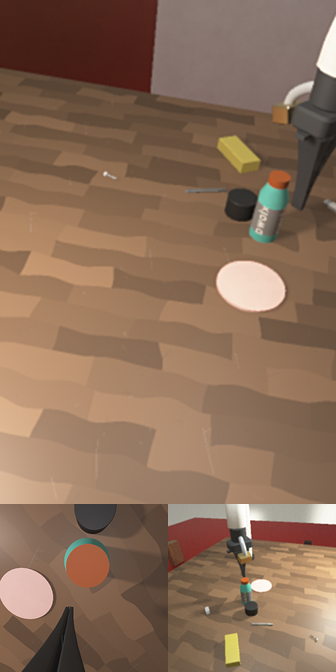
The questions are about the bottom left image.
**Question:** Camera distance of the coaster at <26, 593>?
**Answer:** 20.0cm

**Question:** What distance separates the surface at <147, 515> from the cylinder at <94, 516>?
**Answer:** 8.5cm

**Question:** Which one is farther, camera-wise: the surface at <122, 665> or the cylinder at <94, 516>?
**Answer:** the surface at <122, 665>

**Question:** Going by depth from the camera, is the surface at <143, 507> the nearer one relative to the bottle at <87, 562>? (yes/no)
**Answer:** no

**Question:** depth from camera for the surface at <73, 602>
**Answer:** 20.9cm

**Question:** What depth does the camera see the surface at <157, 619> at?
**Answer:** 21.8cm

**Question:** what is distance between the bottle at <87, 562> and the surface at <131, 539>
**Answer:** 13.2cm

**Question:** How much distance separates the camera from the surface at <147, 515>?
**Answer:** 16.6cm

